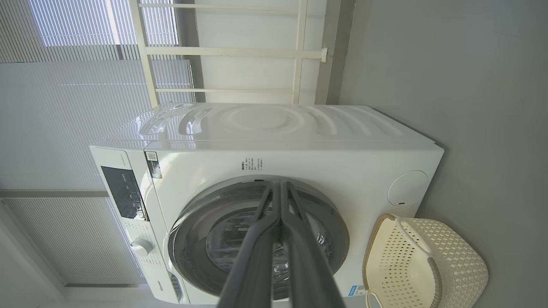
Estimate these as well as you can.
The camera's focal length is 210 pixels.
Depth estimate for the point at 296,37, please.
Roughly 106.9 cm.
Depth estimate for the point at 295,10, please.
Roughly 101.3 cm.
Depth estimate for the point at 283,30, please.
Roughly 105.0 cm.
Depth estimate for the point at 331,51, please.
Roughly 101.1 cm.
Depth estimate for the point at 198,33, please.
Roughly 102.5 cm.
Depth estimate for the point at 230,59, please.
Roughly 109.1 cm.
